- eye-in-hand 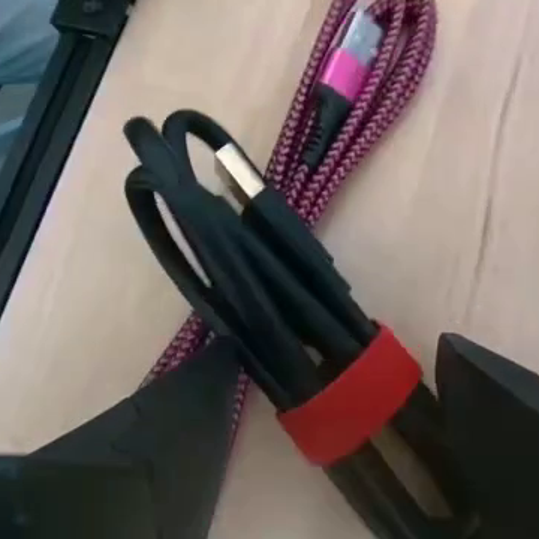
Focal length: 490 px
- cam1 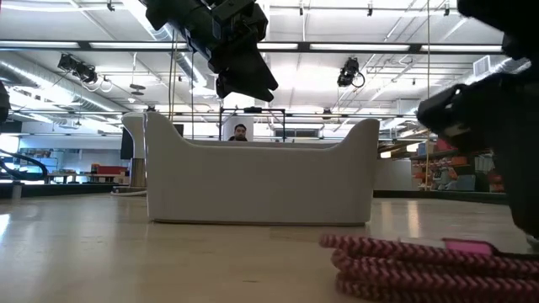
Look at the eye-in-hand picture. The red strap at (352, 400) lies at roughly 0.094 m from the camera.
